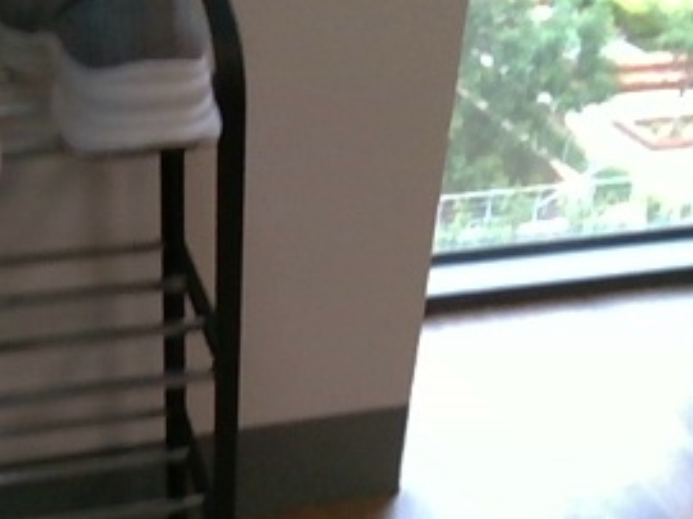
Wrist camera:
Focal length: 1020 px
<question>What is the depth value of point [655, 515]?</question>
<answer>Approximately 102.0 cm.</answer>
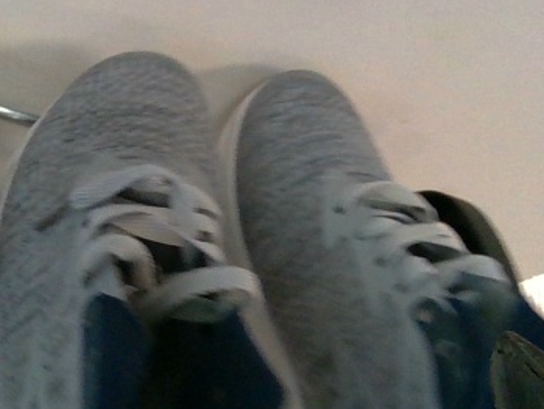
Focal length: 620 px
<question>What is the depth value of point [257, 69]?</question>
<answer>Approximately 31.5 cm.</answer>
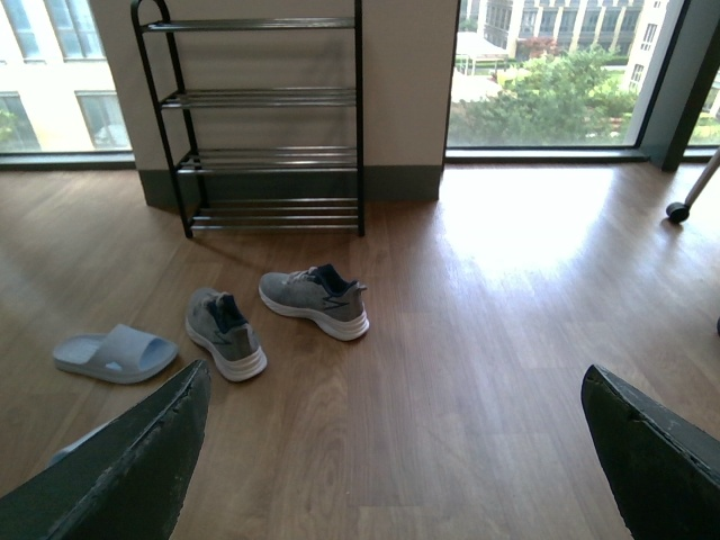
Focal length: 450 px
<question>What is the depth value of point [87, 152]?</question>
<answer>Approximately 169.0 cm.</answer>
